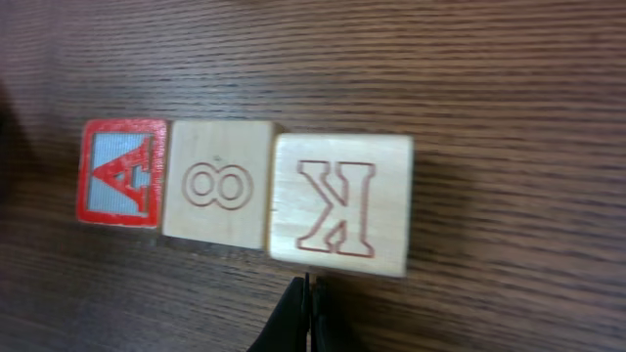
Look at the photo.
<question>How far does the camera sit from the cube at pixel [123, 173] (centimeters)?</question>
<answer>8.5 cm.</answer>
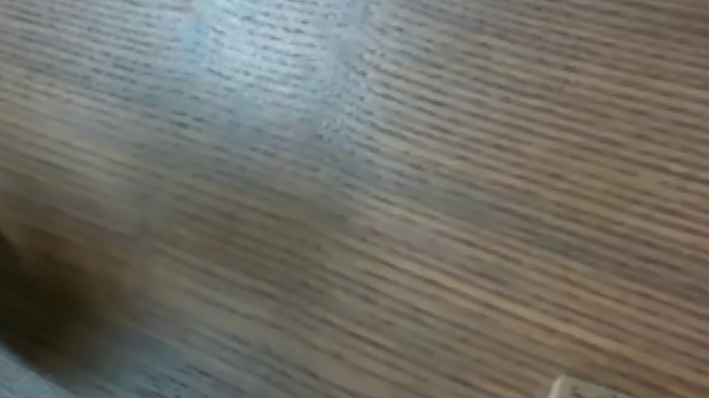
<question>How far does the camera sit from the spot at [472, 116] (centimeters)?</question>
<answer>15.3 cm.</answer>
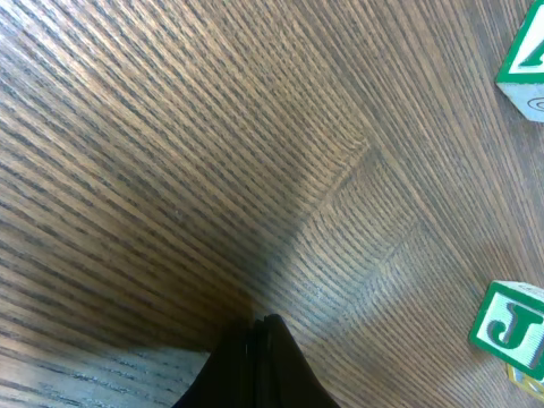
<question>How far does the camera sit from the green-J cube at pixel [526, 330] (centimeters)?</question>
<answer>14.9 cm.</answer>
